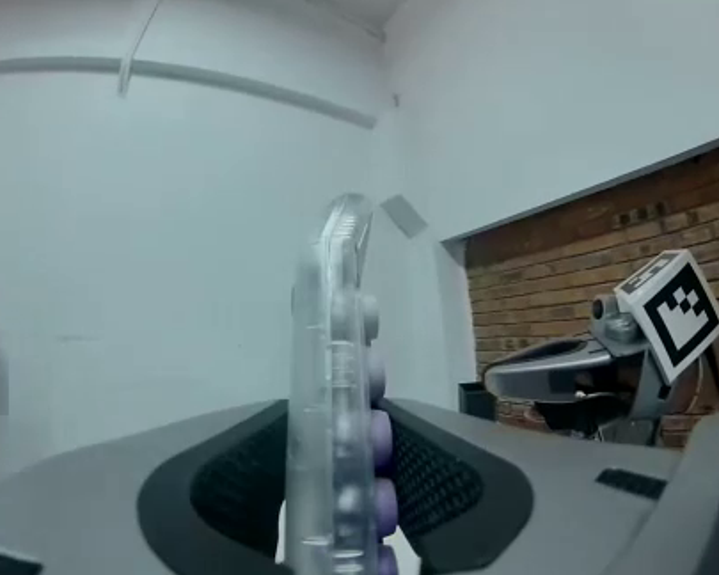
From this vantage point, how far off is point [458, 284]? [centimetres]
142.7 centimetres
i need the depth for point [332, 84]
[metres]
1.314 metres
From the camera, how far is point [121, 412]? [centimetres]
67.5 centimetres
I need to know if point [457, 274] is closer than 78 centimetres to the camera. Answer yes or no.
no
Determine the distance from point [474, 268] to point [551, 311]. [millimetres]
453 millimetres
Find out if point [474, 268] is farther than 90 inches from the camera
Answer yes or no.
no
